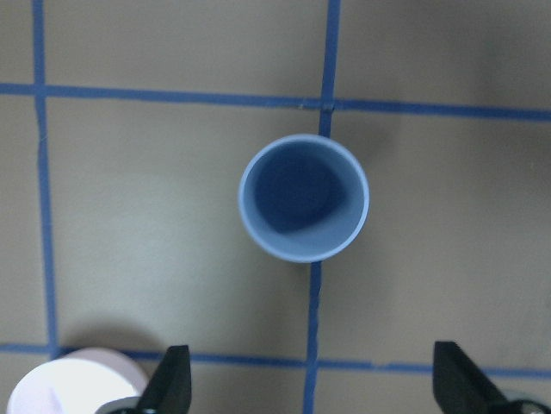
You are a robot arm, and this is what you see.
<question>Do you see a pink bowl anywhere?</question>
<answer>Yes</answer>
<question>camera to the point at column 400, row 271 distance pls
Measure in mm. Leave out the unit.</question>
<answer>351</answer>
